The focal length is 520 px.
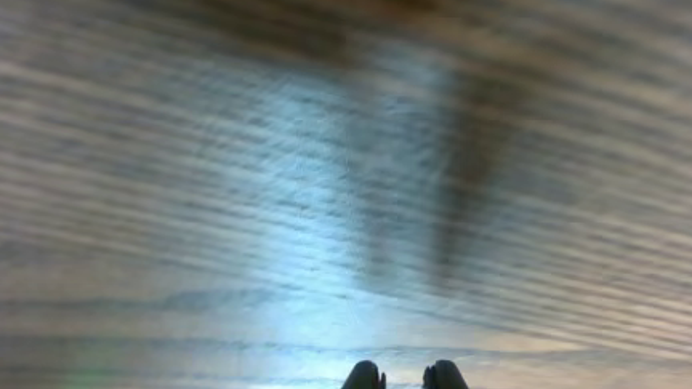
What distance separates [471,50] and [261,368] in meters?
0.09

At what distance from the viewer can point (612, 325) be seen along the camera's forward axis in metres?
0.10

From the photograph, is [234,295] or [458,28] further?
[234,295]

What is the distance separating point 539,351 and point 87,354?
10.6 cm

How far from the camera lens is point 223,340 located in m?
0.12

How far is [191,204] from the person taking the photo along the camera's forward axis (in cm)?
9.1

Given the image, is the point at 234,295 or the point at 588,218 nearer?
the point at 588,218

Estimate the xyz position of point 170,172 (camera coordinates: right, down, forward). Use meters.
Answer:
(-0.028, -0.004, 0.086)

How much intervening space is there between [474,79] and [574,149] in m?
0.02

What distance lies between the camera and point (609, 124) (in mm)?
71

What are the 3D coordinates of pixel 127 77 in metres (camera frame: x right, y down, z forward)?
(-0.030, -0.016, 0.075)

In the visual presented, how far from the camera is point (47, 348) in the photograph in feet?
0.42

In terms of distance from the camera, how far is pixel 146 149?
0.274ft

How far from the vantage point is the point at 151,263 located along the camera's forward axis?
10.3cm

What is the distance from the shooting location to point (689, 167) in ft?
0.24

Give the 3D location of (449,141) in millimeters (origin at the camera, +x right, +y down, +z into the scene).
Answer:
(15, -8, 77)

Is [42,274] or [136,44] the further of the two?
[42,274]

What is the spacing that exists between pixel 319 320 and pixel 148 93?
58mm

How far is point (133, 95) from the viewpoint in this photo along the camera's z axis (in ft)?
0.25

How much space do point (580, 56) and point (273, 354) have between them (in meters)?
0.09

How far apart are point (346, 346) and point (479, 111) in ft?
0.22
